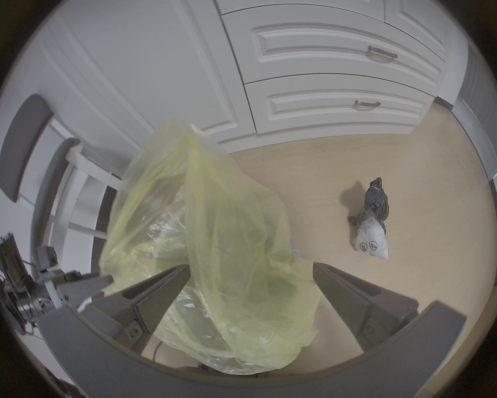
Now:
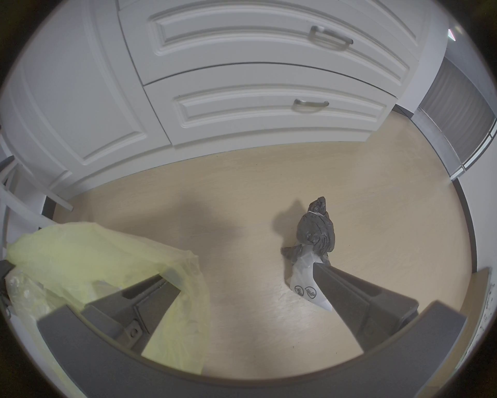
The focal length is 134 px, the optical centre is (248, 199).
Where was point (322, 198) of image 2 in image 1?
[379, 178]
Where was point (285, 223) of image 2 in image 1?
[349, 198]
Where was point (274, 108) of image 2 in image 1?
[340, 107]
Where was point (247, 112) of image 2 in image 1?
[319, 110]
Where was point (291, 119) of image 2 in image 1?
[351, 115]
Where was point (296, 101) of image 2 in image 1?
[356, 101]
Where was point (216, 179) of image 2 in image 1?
[293, 163]
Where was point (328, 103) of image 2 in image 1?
[379, 103]
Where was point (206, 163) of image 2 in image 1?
[282, 150]
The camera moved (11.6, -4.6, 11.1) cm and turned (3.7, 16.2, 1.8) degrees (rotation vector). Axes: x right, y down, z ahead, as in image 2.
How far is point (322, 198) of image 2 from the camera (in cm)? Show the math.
Same point in image 1: (379, 178)
Lens distortion: too large to triangulate
Estimated depth ≈ 26.4 cm
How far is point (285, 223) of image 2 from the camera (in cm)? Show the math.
Same point in image 1: (349, 198)
Lens distortion: too large to triangulate
Estimated depth ≈ 32.7 cm
